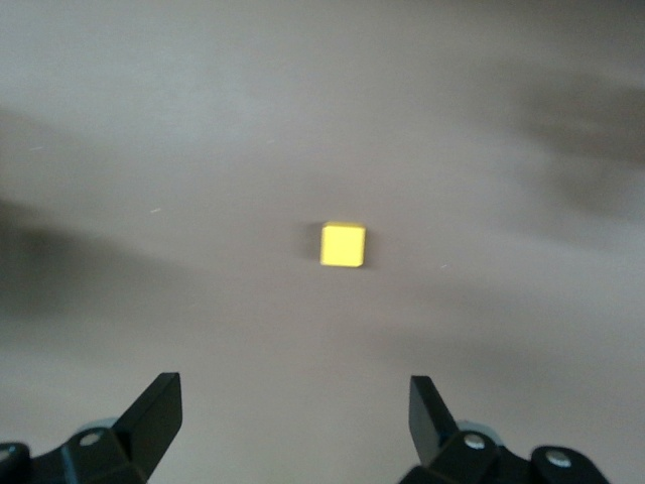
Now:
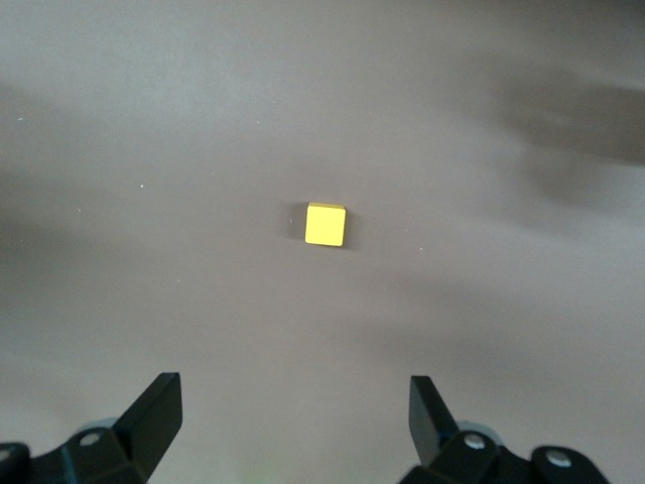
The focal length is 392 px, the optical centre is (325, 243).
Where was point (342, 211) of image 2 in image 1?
[361, 230]
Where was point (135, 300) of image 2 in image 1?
[152, 327]
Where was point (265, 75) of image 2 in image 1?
[277, 94]
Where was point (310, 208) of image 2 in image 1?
[328, 228]
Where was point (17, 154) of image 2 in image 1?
[32, 184]
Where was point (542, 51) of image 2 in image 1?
[563, 56]
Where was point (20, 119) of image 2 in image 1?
[35, 149]
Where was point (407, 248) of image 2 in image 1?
[429, 265]
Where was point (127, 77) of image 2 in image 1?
[138, 102]
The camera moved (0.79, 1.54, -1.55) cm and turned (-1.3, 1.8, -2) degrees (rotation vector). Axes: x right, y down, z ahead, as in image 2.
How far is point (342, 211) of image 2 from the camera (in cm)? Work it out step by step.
Match in image 1: (361, 230)
Lens distortion: small
Without the rotation = (361, 230) rotated by (1.3, -1.8, 2) degrees = (349, 222)
Parallax in y = 222 - 211 = 11 px
Pixels from centre = 222 - 243 = -21 px
Depth = (focal length × move down - pixels from centre × move ahead) / parallax = (392 × 1.54 - (-21) × (-1.55)) / 11 = (603.68 - 32.55) / 11 = 571.13 / 11 = 51.9 cm
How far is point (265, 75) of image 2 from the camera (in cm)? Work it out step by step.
Match in image 1: (277, 94)
Lens distortion: small
Without the rotation = (277, 94) rotated by (1.3, -1.8, 2) degrees = (269, 81)
Parallax in y = 81 - 75 = 6 px, too small to triangulate
Estimated depth ≈ 51.9 cm
